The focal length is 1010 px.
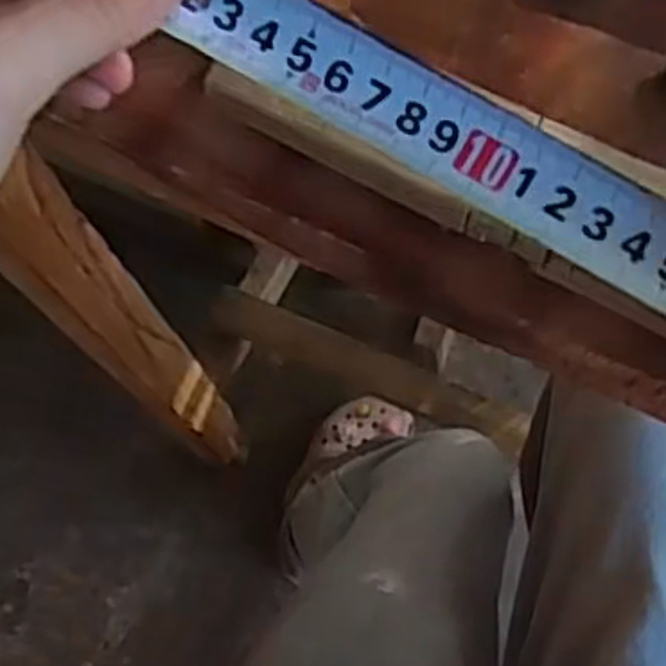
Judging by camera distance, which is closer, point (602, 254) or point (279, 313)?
point (602, 254)

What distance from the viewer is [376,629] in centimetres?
55.3

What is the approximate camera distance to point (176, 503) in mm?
1163

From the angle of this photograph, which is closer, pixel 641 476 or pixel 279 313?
pixel 641 476

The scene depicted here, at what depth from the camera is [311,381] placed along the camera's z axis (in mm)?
1186

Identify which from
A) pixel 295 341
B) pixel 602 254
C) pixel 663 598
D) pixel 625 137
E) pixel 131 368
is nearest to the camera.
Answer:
pixel 602 254

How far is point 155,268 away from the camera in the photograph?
3.608 feet

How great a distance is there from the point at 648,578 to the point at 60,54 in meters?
0.358

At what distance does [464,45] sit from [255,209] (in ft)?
0.257

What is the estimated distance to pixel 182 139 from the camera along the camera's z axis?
311 millimetres

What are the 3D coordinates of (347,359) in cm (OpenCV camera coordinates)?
(1.6, 2.9, 105.7)

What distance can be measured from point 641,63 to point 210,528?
0.944 m

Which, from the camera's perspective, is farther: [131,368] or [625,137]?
[131,368]

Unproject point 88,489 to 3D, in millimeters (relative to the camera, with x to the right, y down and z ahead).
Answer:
(-267, 175, 1143)

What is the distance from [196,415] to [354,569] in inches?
14.51

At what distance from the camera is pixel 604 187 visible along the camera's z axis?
0.756 ft

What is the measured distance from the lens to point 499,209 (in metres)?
0.236

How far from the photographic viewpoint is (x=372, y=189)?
0.958 ft

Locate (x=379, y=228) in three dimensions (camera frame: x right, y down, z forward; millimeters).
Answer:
(14, -29, 295)

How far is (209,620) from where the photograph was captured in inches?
45.23

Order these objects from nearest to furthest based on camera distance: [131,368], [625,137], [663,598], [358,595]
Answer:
1. [625,137]
2. [663,598]
3. [358,595]
4. [131,368]

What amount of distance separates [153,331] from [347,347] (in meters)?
0.329

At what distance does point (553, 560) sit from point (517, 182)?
1.100 feet
